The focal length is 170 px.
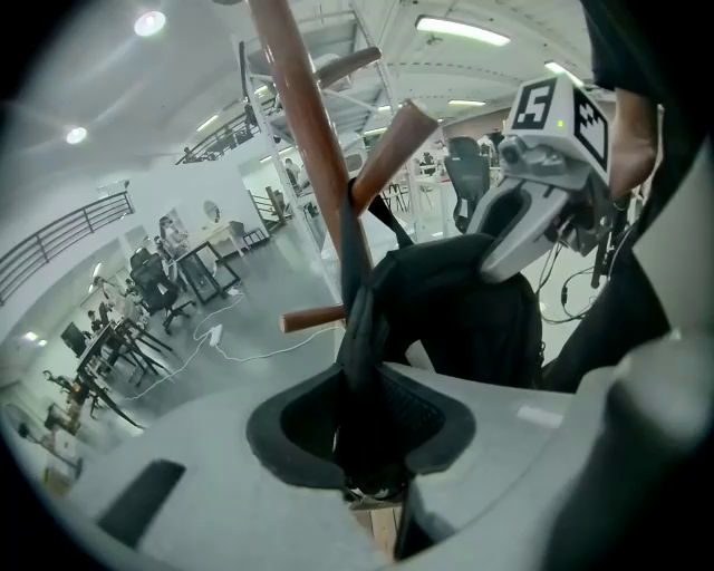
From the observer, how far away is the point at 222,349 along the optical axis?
1.120 metres

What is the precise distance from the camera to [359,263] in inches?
4.63

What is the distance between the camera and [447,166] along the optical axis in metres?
1.190

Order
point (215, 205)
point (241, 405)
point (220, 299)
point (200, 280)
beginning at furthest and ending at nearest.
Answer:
1. point (215, 205)
2. point (200, 280)
3. point (220, 299)
4. point (241, 405)

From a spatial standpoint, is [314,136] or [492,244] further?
[492,244]

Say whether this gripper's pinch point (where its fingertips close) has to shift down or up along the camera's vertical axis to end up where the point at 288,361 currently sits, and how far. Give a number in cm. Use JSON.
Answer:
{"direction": "down", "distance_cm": 43.1}

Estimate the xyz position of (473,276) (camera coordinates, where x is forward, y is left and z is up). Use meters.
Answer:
(0.126, -0.099, 0.004)

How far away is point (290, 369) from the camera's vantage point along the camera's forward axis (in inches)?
33.93

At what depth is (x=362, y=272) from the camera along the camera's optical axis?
11.8cm

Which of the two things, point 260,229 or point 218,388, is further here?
point 260,229

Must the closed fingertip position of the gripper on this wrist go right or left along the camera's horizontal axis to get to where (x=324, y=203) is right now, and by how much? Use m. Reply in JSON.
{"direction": "left", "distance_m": 0.035}

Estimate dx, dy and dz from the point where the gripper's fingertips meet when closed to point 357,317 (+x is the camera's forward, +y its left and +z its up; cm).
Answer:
(-0.5, 0.8, 3.1)

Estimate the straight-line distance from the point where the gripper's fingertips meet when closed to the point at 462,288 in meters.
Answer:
0.095

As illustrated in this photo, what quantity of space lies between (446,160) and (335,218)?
1.621 meters

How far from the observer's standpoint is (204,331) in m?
1.386

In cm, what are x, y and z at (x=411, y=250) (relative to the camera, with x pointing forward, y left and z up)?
(12.8, -4.3, 2.4)

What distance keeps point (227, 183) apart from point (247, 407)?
4442 millimetres

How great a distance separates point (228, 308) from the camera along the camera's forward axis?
164.6cm

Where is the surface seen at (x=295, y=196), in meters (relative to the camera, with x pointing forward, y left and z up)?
(0.727, 0.296, 0.404)

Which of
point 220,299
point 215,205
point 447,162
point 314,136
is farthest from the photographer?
point 215,205

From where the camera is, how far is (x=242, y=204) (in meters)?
3.234

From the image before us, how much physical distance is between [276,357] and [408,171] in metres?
1.291

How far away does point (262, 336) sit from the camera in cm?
113.9

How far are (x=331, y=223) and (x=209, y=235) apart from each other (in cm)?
469.7

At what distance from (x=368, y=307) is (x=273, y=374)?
41.24 inches

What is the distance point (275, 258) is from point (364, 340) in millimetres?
2816

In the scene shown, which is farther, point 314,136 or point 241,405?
point 241,405
